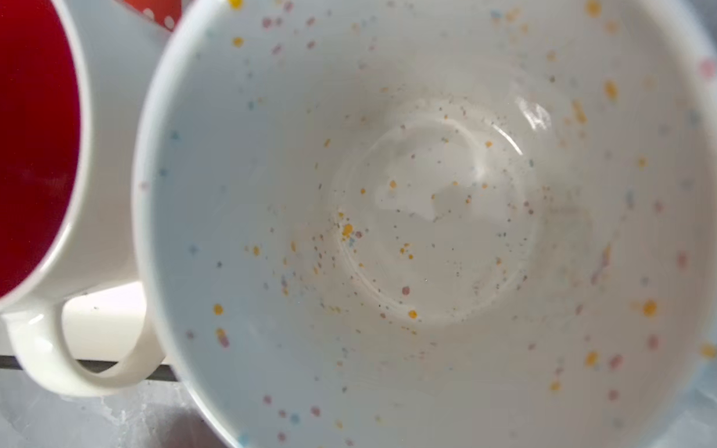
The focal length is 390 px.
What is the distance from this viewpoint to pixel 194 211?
0.076 m

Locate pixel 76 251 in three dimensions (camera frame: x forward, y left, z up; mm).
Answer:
(93, 63, -6)

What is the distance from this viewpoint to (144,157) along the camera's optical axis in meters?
0.066

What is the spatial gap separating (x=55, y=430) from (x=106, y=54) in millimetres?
198

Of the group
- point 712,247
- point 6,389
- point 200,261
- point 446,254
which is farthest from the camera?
point 6,389

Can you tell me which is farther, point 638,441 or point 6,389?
point 6,389

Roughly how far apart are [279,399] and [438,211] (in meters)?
0.082

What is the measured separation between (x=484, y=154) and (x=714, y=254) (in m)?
0.083

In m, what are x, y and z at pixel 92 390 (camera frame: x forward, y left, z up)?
(0.118, 0.077, -0.046)

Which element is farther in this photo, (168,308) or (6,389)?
(6,389)

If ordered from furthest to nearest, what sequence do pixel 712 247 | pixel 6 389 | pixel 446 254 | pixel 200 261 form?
pixel 6 389, pixel 446 254, pixel 200 261, pixel 712 247

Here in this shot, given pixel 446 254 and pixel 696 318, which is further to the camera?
pixel 446 254

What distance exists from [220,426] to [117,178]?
59 mm

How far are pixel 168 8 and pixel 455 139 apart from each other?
0.132m

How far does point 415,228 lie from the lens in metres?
0.137

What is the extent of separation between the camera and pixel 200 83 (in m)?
0.068

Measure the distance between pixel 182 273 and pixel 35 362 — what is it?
0.074 meters

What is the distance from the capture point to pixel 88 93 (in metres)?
0.086

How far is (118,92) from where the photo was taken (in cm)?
9.2

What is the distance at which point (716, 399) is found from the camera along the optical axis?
5.11 inches

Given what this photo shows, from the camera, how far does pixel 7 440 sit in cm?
21.1

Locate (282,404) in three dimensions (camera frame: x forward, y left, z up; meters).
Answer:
(0.074, 0.014, -0.032)

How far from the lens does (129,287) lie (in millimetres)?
182
